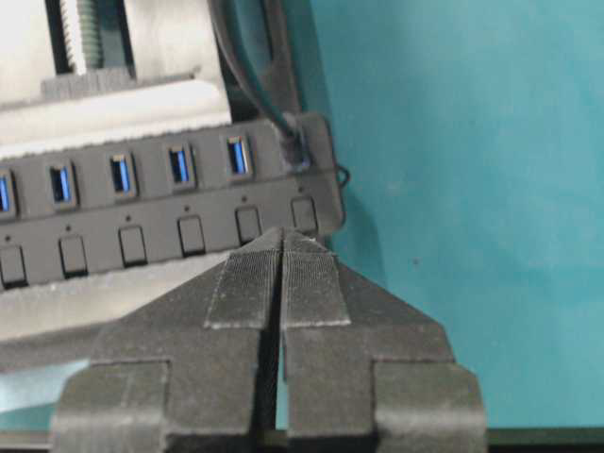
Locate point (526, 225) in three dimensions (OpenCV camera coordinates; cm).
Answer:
(10.5, -0.5, 28.4)

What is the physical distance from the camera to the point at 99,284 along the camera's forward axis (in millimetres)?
215

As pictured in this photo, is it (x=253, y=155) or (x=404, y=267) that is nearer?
(x=253, y=155)

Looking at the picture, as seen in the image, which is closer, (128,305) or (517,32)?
(128,305)

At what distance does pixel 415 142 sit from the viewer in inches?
11.11

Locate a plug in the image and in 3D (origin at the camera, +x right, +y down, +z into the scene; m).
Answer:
(296, 143), at (-0.001, -0.030, 0.199)

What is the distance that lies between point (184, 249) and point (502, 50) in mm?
179

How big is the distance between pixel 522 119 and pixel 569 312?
0.093 metres

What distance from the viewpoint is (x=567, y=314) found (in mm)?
283

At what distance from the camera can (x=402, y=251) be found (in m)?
0.278

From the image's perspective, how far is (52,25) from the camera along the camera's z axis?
0.820ft

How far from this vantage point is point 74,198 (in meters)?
0.214

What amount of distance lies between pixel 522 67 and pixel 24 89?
8.67 inches

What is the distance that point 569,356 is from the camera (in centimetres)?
28.2

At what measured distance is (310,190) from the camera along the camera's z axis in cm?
22.1

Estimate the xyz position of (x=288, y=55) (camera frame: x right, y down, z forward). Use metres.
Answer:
(-0.005, -0.080, 0.271)

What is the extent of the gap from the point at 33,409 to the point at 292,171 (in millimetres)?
153
